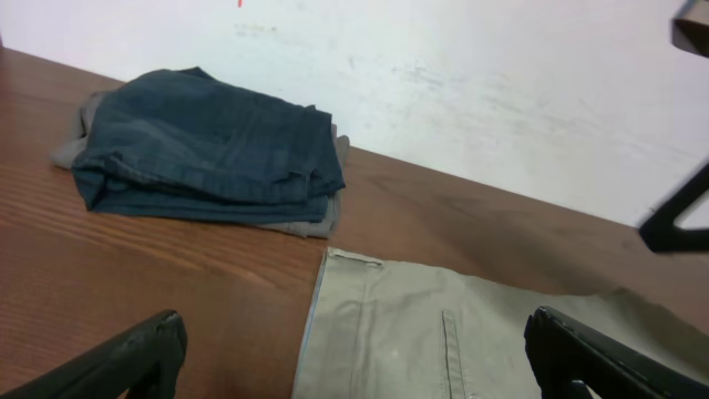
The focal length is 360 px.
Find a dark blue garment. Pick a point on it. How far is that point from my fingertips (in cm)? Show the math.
Where the fingertips would meet: at (353, 327), depth ~ 9.5 cm
Dark blue garment: at (205, 151), depth ~ 38.1 cm
Ahead = object depth - fingertip depth = 38.1 - 9.5 = 28.6 cm
Right of the fingertips ~ -16.0 cm
Down from the fingertips ~ -8.6 cm
Distance = sqrt(ahead**2 + right**2 + down**2) = sqrt(28.6**2 + (-16.0)**2 + (-8.6)**2) = 33.9 cm
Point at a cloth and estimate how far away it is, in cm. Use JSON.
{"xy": [390, 306], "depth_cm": 33.3}
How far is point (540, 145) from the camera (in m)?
0.595
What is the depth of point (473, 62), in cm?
53.3
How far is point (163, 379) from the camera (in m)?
0.086
